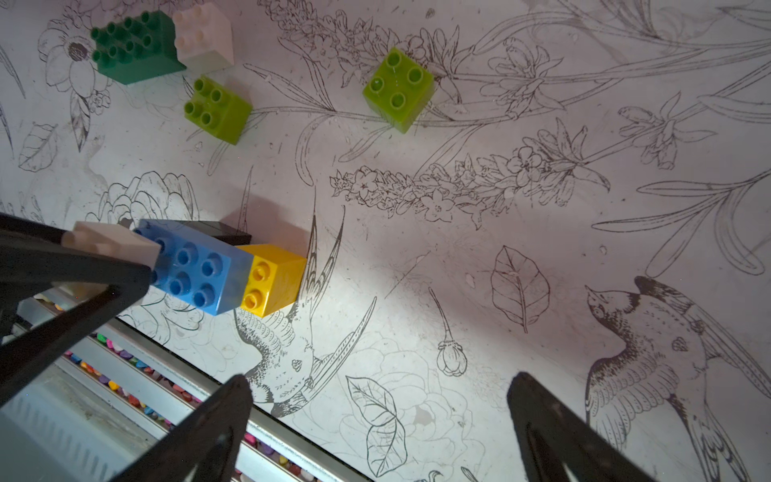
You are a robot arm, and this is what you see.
Scanning the image left to right, which of the lime lego brick at (x=400, y=87) or the white brick at (x=202, y=24) would the arm reach last? Answer: the lime lego brick
After rotating the frame by 180°, which direction from the white brick at (x=202, y=24), right or left, would you look to find the lime lego brick at (x=400, y=87)? Answer: left
Would tapping the long blue brick at (x=202, y=268) from the right move it closer to the middle of the image? Answer: no
In pixel coordinates with the origin at the top-left and y increasing downward, which has the smaller y value: the lime lego brick at (x=400, y=87) or the long blue brick at (x=202, y=268)? Answer: the lime lego brick
Which of the long blue brick at (x=202, y=268) or the lime lego brick at (x=400, y=87) leaves more empty space between itself and the bottom of the image? Answer: the lime lego brick
